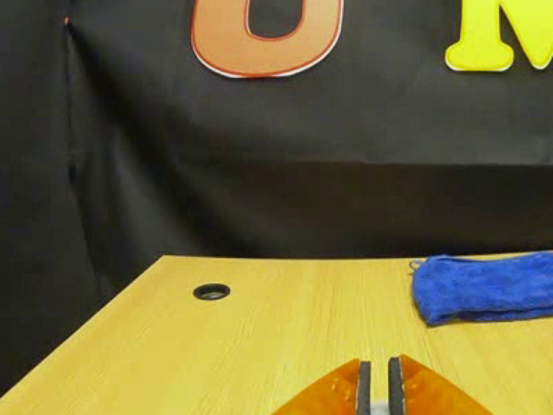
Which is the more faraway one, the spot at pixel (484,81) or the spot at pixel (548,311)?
The spot at pixel (484,81)
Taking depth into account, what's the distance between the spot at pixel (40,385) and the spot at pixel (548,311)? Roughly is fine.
584 millimetres
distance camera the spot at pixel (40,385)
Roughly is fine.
384 millimetres
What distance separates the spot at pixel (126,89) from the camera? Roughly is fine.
751 millimetres
